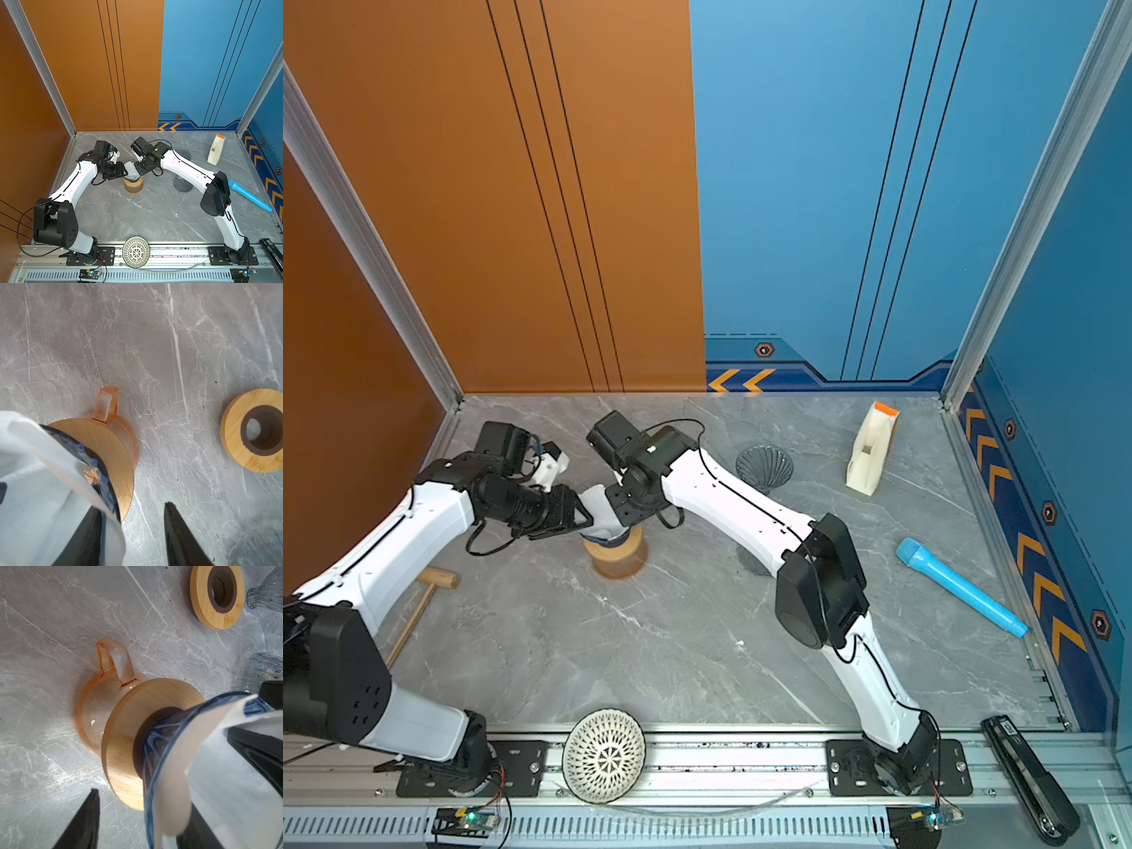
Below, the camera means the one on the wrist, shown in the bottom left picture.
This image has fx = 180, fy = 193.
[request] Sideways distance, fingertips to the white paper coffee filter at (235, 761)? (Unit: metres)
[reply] right: 0.070
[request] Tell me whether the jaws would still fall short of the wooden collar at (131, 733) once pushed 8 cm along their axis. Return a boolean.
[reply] false
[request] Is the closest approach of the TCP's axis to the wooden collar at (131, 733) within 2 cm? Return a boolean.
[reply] true
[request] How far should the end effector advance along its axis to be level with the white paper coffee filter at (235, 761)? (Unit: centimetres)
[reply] 3.2
